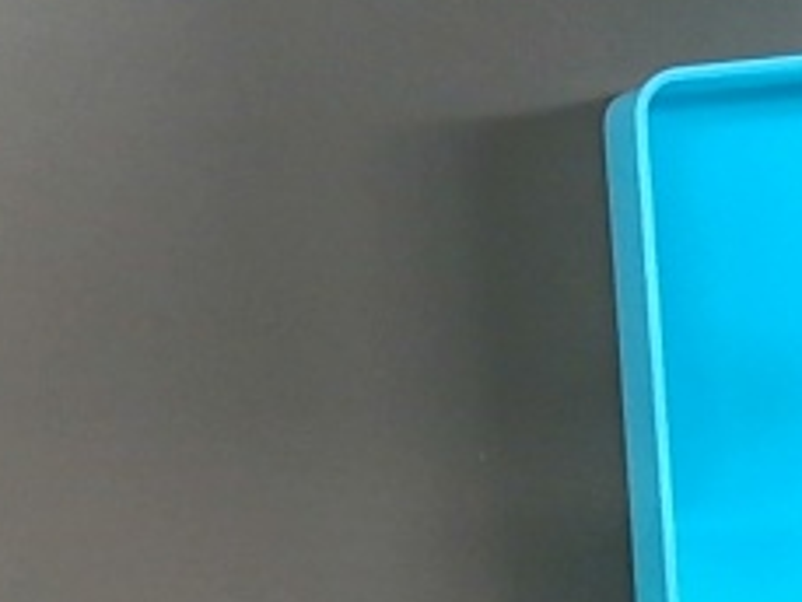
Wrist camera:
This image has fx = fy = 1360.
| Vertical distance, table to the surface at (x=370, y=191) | 0 cm. |
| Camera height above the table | 55 cm. |
